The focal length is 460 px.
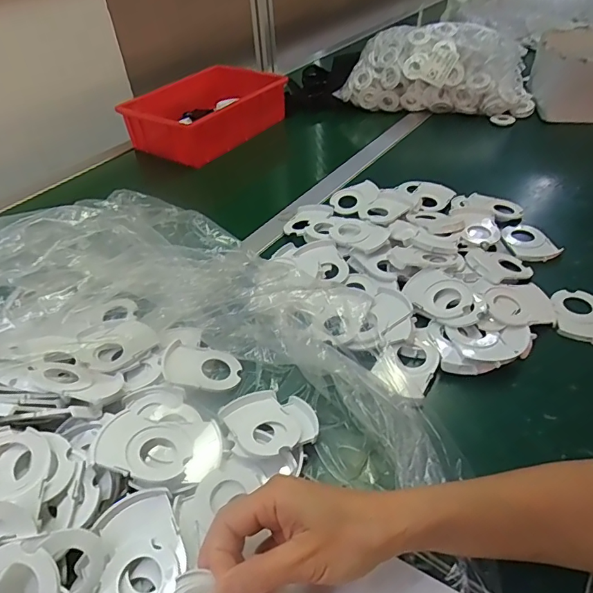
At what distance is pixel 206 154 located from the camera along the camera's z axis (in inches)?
32.36

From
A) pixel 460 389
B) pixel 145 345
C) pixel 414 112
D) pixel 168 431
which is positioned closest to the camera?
pixel 168 431

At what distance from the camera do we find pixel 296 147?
39.58 inches

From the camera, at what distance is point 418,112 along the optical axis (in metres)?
0.903

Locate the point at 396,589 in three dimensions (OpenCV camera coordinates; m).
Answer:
(0.070, 0.204, 0.321)

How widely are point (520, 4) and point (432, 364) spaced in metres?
1.181

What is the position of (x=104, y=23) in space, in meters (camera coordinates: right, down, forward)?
(-0.452, -0.643, 1.085)

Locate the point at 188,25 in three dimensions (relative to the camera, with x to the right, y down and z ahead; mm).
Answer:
(-356, -892, 1516)

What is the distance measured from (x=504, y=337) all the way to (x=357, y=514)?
0.279 metres

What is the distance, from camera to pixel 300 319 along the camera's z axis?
49.6 cm

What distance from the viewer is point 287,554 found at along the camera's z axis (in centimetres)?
27.7

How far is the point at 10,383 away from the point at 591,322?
22.71 inches

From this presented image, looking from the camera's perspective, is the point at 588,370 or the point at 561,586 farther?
the point at 588,370

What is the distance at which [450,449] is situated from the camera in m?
0.381

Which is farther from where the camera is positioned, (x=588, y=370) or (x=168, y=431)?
(x=588, y=370)

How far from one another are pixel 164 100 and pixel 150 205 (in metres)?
0.501

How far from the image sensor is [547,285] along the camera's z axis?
0.536 metres

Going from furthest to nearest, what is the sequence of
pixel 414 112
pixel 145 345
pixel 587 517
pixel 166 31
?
pixel 166 31
pixel 414 112
pixel 145 345
pixel 587 517

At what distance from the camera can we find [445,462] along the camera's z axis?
1.235ft

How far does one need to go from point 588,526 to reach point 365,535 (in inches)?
5.74

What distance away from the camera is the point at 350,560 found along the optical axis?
277 mm

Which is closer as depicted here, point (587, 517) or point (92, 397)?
point (587, 517)

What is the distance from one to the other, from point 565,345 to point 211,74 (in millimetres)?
837
